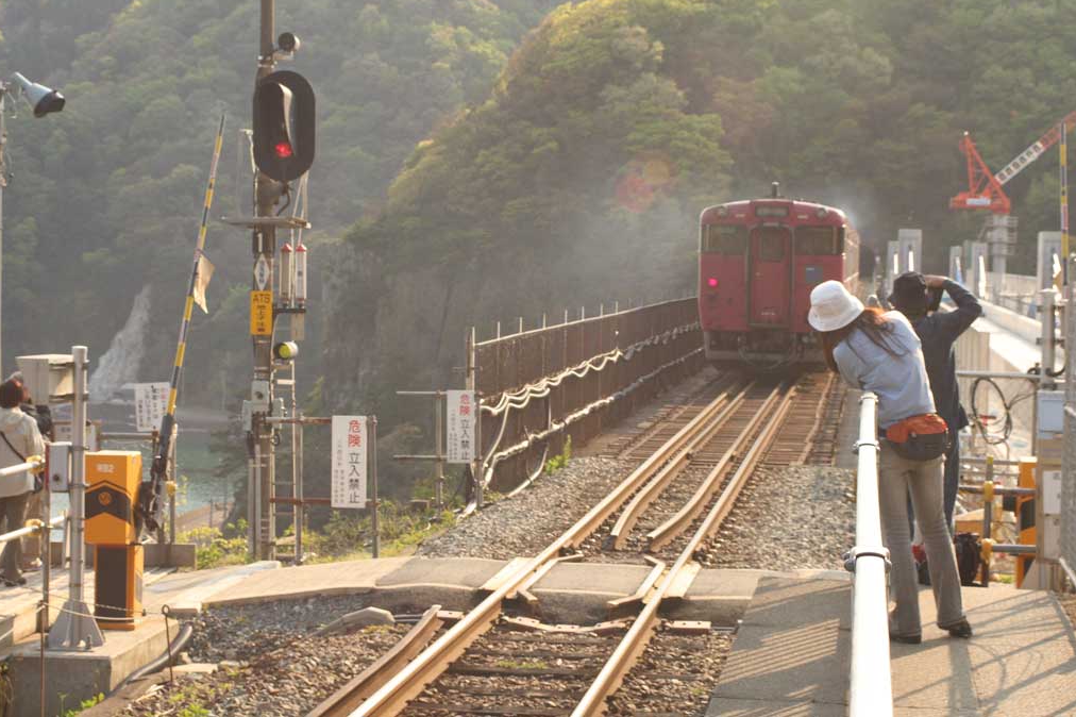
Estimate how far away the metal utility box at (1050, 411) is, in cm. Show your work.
Edges: (1048, 389), (1047, 438)
Real span ≈ 30.6 cm
Span in the image = √((1048 − 1047)² + (438 − 389)²) = 49 px
Focal length ≈ 2770 px
Distance = focal length × real span ÷ span in the image = 2770 × 30.6 ÷ 49 = 1729.8 cm
